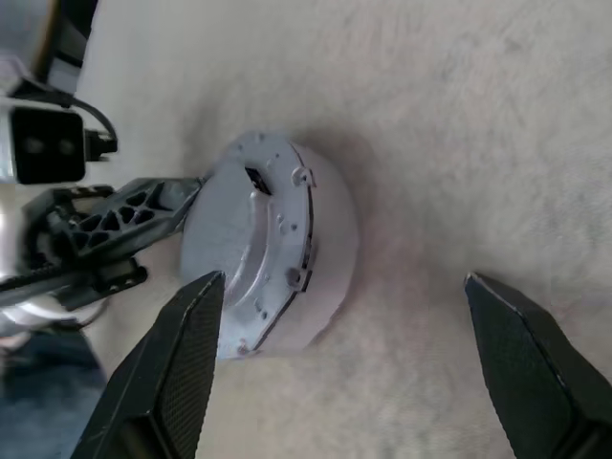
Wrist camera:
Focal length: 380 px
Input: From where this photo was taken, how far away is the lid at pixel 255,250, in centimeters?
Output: About 12.5 cm from the camera.
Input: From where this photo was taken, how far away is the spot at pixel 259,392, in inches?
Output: About 6.4 in.
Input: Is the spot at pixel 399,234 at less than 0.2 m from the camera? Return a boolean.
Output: true
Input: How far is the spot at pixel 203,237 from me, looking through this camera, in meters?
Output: Estimated at 0.148 m.
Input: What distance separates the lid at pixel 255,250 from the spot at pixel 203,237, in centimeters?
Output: Around 3.2 cm, point to point.
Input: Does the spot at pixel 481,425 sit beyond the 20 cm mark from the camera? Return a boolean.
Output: false
